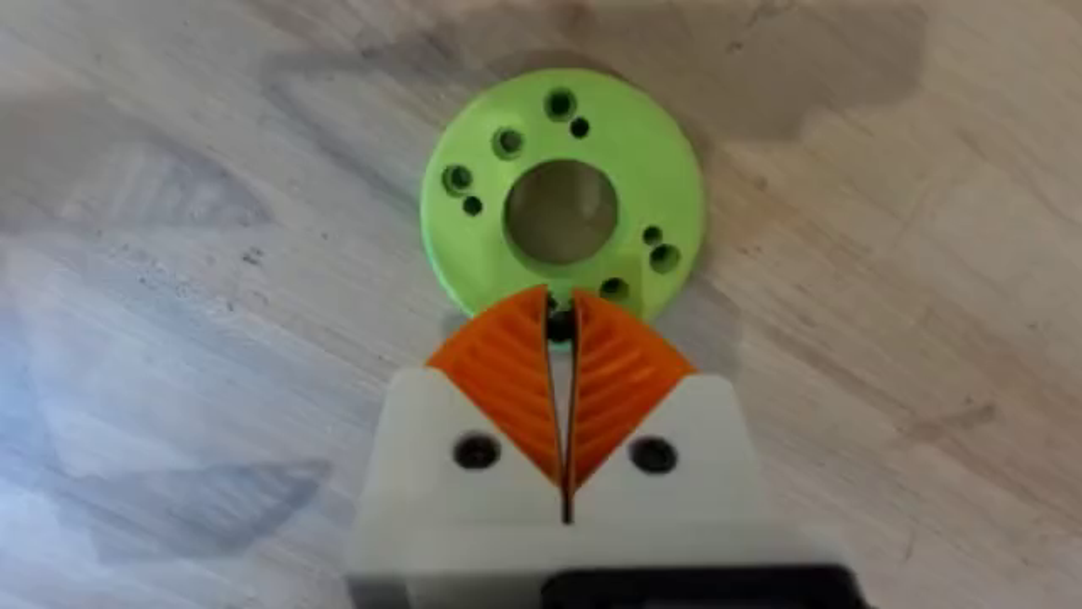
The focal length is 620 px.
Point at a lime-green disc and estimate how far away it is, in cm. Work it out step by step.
Pixel: (558, 115)
Edges: (423, 189), (702, 197)
Span in the image = √((702 − 423)² + (197 − 189)²) = 279 px
Actual span ≈ 8.9 cm
Depth = focal length × actual span ÷ span in the image = 620 × 8.9 ÷ 279 = 19.8 cm
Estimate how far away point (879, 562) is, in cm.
27.3
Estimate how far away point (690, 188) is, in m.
0.196
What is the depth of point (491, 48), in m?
0.197
